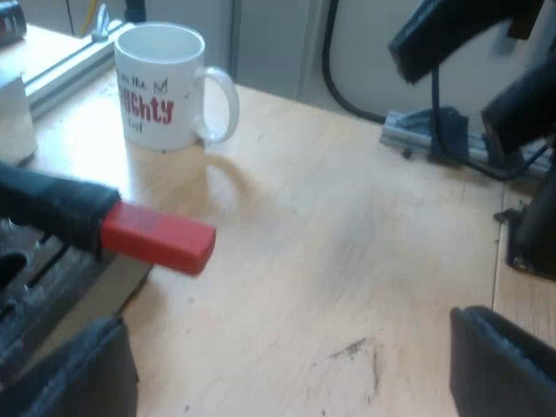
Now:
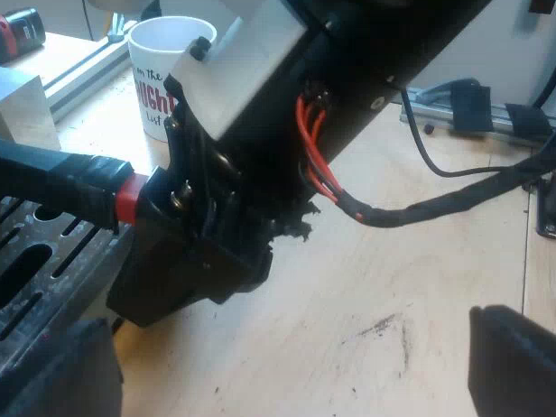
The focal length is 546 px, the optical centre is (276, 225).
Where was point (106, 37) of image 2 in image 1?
[90, 35]
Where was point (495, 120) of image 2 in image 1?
[471, 149]
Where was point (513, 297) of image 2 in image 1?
hidden
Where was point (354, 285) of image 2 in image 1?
[328, 307]
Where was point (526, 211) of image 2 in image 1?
[497, 241]
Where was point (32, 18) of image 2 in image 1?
[13, 10]
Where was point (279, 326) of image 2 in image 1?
[252, 345]
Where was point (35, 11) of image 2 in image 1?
[17, 3]
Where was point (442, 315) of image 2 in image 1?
[412, 341]
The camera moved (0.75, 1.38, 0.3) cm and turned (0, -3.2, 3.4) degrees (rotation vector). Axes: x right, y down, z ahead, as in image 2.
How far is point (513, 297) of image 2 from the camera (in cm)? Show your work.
Match in image 1: hidden, so can't triangulate
Estimated depth ≈ 40.2 cm
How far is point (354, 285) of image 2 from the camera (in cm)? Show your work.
Match in image 1: (328, 307)
Lens distortion: small
Corrected for the turn = (328, 307) rotated by (0, 3.2, -3.4) degrees = (364, 303)
Parallax in y = 303 − 285 = 18 px
Pixels from centre = 303 − 225 = 78 px
Depth = (focal length × move down − pixels from centre × move ahead) / parallax = (546 × 1.38 − 78 × 0.3) / 18 = (753.48 − 23.4) / 18 = 730.08 / 18 = 40.6 cm
